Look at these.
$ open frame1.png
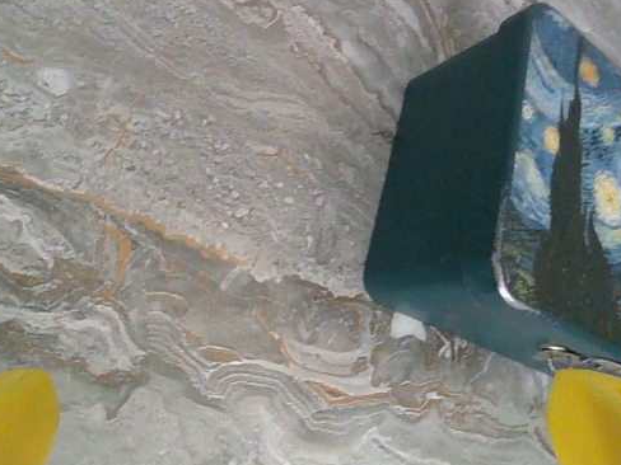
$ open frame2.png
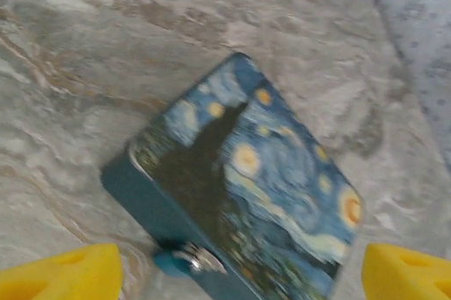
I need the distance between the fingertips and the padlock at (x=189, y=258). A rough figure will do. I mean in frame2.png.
14 cm
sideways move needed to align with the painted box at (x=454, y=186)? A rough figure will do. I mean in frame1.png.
6 cm right
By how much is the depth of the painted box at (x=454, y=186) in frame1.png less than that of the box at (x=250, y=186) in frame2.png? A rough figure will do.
4 cm
